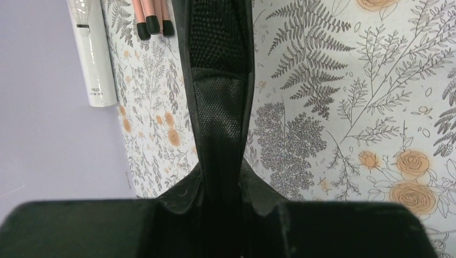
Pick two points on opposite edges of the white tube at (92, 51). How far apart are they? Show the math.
Physical size ≈ 6.4 cm
Edge pixels: (79, 54), (108, 49)
Apparent size = sqrt((108 - 79)^2 + (54 - 49)^2) = 29 px
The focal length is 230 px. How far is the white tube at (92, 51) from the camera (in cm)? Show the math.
Distance = focal length * physical size / apparent size = 230 * 6.4 / 29 = 50.8 cm
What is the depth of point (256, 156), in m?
0.366
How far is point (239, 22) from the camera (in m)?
0.075
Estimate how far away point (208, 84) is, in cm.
8.0
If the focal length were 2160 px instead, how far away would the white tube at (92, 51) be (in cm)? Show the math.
Distance = focal length * physical size / apparent size = 2160 * 6.4 / 29 = 476.7 cm
